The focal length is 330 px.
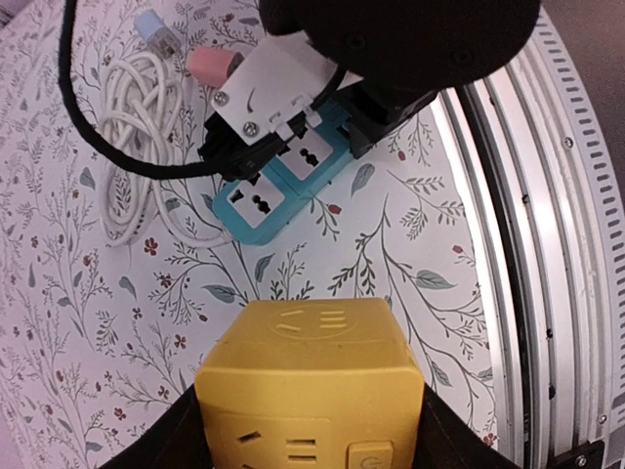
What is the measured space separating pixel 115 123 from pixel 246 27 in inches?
6.79

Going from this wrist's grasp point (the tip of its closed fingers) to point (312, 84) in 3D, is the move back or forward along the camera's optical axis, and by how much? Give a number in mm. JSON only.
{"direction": "forward", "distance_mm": 45}

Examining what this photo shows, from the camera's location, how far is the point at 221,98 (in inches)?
5.91

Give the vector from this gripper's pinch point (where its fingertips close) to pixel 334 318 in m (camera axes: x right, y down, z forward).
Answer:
(0.008, -0.023, 0.017)

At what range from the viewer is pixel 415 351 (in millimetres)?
248

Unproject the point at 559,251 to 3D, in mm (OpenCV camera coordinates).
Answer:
(214, 19, 231)

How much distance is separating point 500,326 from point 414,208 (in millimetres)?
131

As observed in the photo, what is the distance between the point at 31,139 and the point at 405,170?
1.551 ft

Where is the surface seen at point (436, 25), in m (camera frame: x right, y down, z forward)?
(0.029, -0.048, 0.064)

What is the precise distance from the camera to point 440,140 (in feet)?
0.836

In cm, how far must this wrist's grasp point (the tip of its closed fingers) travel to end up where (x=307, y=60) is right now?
13.5

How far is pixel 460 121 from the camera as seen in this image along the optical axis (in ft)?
0.842

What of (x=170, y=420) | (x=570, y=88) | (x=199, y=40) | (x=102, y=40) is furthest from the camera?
(x=102, y=40)

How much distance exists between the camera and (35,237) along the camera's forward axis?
1.057 ft

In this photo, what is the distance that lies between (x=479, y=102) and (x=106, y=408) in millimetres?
494

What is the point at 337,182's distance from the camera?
0.266m

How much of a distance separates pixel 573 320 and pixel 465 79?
0.274m

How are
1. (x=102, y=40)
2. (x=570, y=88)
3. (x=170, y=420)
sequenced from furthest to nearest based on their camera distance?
(x=102, y=40) → (x=570, y=88) → (x=170, y=420)

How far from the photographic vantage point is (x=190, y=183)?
0.943 feet

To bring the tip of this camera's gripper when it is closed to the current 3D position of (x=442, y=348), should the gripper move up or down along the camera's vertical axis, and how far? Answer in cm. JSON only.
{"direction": "down", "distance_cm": 4.4}

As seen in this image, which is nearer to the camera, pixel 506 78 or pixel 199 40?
pixel 506 78

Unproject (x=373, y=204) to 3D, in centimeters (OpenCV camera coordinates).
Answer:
(5.0, -2.0, 26.1)

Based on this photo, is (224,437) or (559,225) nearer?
(224,437)

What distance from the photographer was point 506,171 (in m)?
0.243

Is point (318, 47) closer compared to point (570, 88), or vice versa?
point (318, 47)

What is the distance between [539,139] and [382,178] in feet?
0.497

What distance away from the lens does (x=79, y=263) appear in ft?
1.003
